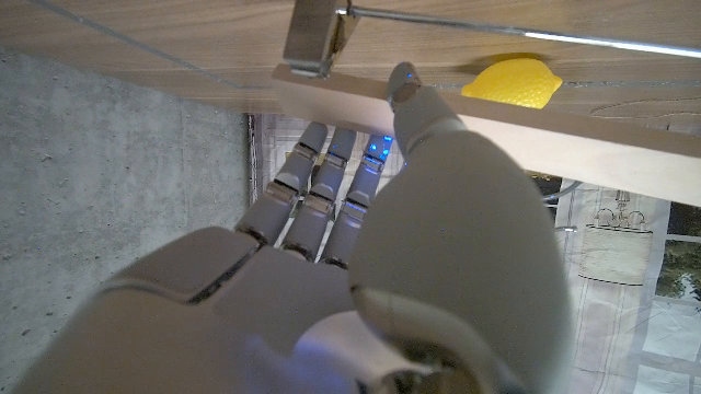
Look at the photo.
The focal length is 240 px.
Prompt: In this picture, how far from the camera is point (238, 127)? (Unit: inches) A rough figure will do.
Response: 30 inches.

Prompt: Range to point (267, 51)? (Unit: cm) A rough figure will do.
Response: Estimated at 28 centimeters.

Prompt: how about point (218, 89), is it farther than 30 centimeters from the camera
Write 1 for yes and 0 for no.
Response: 1

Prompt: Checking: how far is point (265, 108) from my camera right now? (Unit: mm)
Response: Somewhere near 621 millimeters.

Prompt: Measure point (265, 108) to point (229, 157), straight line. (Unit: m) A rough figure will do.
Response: My estimate is 0.21 meters.

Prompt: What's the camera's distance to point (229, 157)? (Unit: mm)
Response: Its depth is about 735 millimeters.

